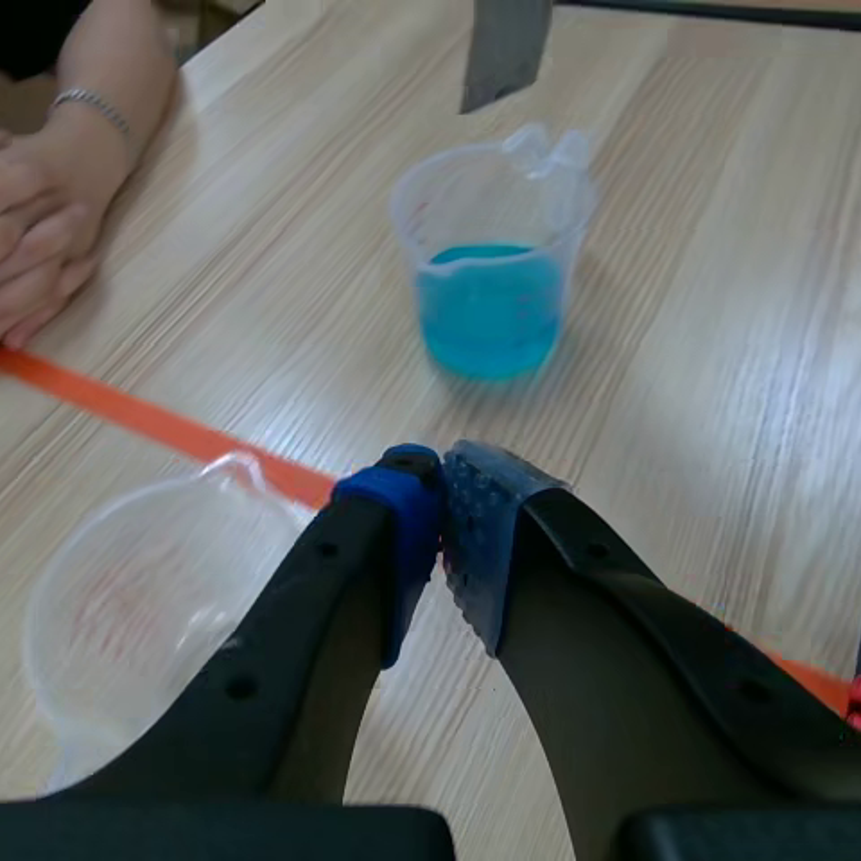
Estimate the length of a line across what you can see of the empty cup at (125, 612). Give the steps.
Actual size ~ 9.3 cm
Opposite edges: (41, 713), (243, 473)
Apparent size = sqrt((243 - 41)**2 + (713 - 473)**2) = 314 px
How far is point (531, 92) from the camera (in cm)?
53.7
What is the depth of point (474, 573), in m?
0.12
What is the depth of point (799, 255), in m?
0.40
